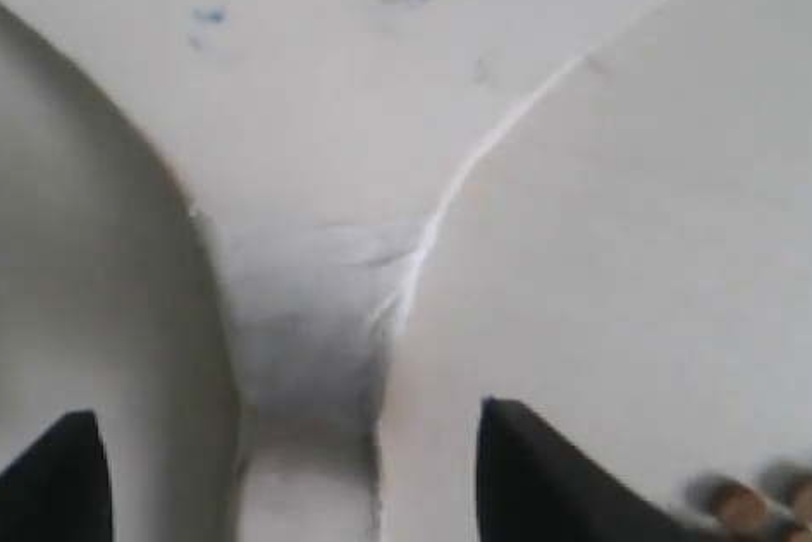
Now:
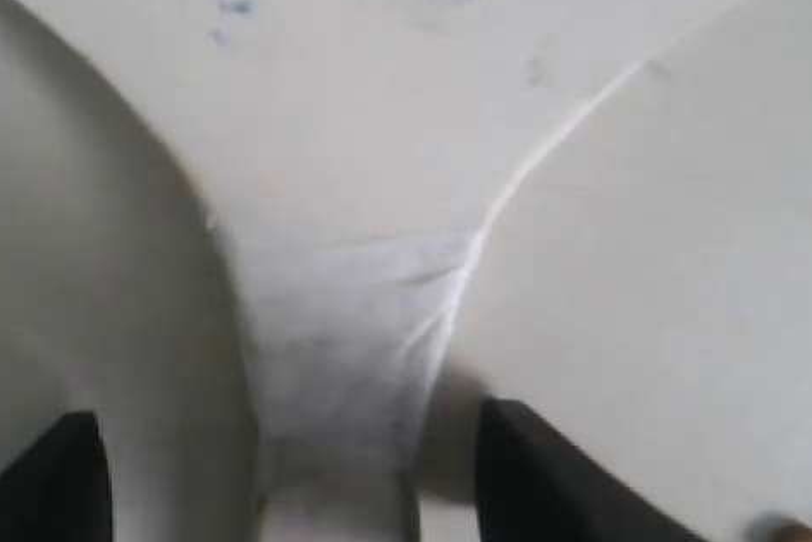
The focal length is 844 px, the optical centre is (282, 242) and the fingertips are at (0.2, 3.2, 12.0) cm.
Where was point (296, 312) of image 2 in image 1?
[271, 291]
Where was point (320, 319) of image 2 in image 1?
[293, 297]
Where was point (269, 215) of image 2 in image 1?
[241, 204]
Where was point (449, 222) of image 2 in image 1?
[407, 208]
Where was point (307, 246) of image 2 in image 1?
[279, 232]
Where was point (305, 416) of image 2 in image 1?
[281, 386]
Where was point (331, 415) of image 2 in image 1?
[304, 385]
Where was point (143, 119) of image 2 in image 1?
[127, 119]
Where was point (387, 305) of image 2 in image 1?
[353, 283]
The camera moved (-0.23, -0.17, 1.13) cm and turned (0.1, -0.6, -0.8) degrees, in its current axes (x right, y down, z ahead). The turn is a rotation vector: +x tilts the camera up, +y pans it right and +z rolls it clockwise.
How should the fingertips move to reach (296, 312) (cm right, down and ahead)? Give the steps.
Same point in image 1: (271, 291)
Lens distortion: small
Corrected for the turn = (271, 291) rotated by (-0.1, 0.6, 0.8) degrees = (279, 292)
Parallax in y = 292 - 312 = -20 px
Pixels from centre = 292 - 242 = 50 px
Depth = (focal length * move down - pixels from centre * move ahead) / parallax = (844 * (-0.17) - 50 * 1.13) / (-20) = (-143.48 - 56.5) / (-20) = -199.98 / (-20) = 10.0 cm
Right of the camera = (x - centre x) * depth / focal length = (296 - 282) * 10.0 / 844 = 0.2 cm
Down from the camera = (y - centre y) * depth / focal length = (312 - 242) * 10.0 / 844 = 0.8 cm
From the fingertips = (right, down, depth) - fingertips = (0.2, 0.8, 10.0) - (0.2, 3.2, 12.0) = (0.0, -2.4, -2.0) cm
Would the fingertips close on that exact spot? no
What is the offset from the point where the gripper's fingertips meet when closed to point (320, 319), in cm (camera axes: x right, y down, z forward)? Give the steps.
Same point in image 1: (293, 297)
Lens distortion: small
Corrected for the turn = (293, 297) rotated by (-0.1, 0.6, 0.8) degrees = (301, 299)
Parallax in y = 299 - 319 = -20 px
Pixels from centre = 299 - 242 = 57 px
Depth = (focal length * move down - pixels from centre * move ahead) / parallax = (844 * (-0.17) - 57 * 1.13) / (-20) = (-143.48 - 64.41) / (-20) = -207.89 / (-20) = 10.4 cm
Right of the camera = (x - centre x) * depth / focal length = (320 - 282) * 10.4 / 844 = 0.5 cm
Down from the camera = (y - centre y) * depth / focal length = (319 - 242) * 10.4 / 844 = 0.9 cm
From the fingertips = (right, down, depth) - fingertips = (0.5, 0.9, 10.4) - (0.2, 3.2, 12.0) = (0.3, -2.3, -1.6) cm
Would the fingertips close on that exact spot? no
